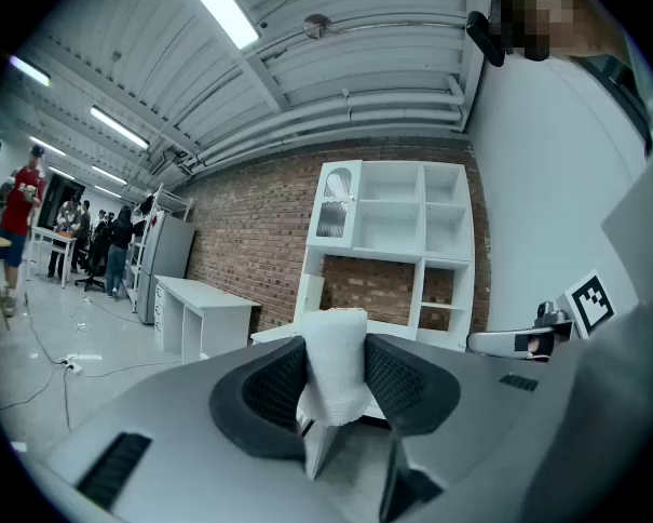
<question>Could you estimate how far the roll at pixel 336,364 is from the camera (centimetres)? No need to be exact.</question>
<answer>8 cm</answer>
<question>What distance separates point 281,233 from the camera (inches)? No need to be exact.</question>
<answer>59 in</answer>
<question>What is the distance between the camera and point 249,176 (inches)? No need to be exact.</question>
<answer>71 in</answer>
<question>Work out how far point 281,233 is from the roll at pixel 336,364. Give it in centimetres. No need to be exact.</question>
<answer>150 cm</answer>
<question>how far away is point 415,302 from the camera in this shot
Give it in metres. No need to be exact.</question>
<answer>0.86 m</answer>
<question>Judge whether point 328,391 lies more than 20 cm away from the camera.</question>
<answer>No</answer>
